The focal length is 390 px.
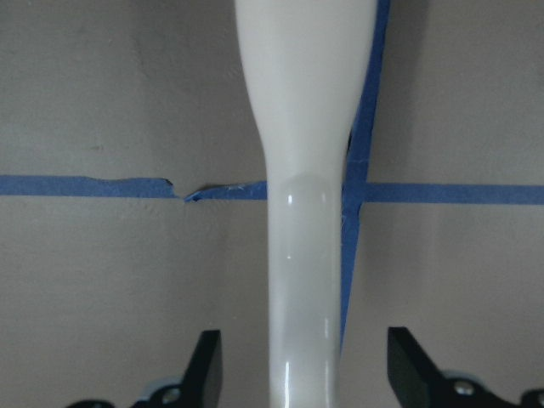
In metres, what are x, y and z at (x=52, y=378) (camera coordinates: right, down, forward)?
(-0.130, 0.103, 0.232)

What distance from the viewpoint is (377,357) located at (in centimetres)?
22.8

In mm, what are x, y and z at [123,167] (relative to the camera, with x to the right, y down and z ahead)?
(-66, -17, 175)

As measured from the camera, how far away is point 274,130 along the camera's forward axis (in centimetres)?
11.2

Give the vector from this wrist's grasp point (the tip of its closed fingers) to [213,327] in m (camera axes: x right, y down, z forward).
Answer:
(-0.045, 0.009, 0.056)

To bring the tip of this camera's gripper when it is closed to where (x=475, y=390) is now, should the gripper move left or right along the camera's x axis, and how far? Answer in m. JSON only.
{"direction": "right", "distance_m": 0.042}

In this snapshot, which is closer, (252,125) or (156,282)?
(252,125)

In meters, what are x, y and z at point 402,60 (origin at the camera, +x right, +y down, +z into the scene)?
(0.051, -0.057, 0.157)

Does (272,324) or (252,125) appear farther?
(252,125)

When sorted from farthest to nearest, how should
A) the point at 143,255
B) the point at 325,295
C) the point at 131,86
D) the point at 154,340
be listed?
the point at 154,340
the point at 143,255
the point at 131,86
the point at 325,295

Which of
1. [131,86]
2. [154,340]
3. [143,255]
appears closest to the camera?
[131,86]

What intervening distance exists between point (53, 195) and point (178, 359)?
11.3 cm

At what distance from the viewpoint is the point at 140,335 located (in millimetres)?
218

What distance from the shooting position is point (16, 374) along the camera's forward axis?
0.230 m

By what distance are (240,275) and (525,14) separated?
0.542 ft

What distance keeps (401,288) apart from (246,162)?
0.347 feet

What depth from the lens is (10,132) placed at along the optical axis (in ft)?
0.549

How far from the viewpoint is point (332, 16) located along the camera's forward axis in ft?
0.325

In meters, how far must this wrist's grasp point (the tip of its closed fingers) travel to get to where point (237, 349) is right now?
0.075

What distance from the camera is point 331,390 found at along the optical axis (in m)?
0.130

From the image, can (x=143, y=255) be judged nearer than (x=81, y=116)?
No

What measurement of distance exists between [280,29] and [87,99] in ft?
0.329

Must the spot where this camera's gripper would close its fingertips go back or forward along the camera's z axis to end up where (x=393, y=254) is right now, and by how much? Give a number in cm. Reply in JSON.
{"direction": "forward", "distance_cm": 3.7}

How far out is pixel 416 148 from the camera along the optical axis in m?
0.173

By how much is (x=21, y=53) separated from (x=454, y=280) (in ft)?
0.730

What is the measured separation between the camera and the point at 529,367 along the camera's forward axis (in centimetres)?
23.4

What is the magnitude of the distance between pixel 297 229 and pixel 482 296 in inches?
5.67
